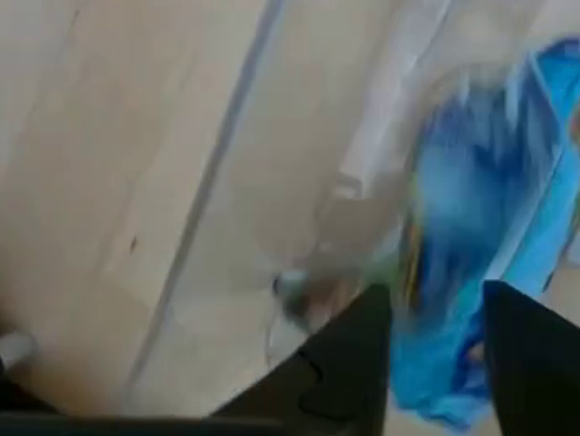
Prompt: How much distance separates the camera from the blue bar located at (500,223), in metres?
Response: The depth is 0.126 metres.

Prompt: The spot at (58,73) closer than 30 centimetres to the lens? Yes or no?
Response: yes

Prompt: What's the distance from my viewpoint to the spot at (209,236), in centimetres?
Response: 19.6 centimetres, roughly.

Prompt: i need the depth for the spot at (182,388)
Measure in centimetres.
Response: Roughly 20.6 centimetres.

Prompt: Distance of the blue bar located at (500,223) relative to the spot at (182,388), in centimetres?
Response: Around 13.5 centimetres.

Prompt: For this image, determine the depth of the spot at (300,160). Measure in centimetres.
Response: The camera is 18.5 centimetres from the spot at (300,160).

